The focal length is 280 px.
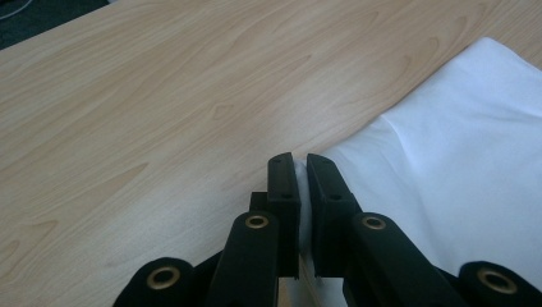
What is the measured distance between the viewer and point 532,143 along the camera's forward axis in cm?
22.0

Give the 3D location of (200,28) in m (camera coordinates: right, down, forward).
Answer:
(-0.073, -0.128, 0.283)

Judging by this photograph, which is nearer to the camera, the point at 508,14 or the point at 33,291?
the point at 33,291

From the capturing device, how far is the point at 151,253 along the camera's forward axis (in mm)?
187

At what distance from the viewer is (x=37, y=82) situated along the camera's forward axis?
0.827 feet

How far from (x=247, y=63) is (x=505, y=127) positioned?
0.748 ft

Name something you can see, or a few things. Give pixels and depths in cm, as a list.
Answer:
- white cloth (460, 173): 21.3 cm

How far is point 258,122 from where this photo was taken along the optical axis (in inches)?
9.18

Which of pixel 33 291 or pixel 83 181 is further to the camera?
pixel 83 181

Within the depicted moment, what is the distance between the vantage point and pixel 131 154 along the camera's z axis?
220 mm

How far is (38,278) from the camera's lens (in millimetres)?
181

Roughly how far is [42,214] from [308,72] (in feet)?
0.79

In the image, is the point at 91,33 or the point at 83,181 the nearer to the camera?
the point at 83,181

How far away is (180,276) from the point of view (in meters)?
0.06

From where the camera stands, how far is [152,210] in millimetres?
200

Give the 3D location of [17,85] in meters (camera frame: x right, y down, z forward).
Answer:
(-0.231, -0.063, 0.250)

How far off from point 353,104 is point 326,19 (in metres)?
0.11

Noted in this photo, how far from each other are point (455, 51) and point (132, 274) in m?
0.34
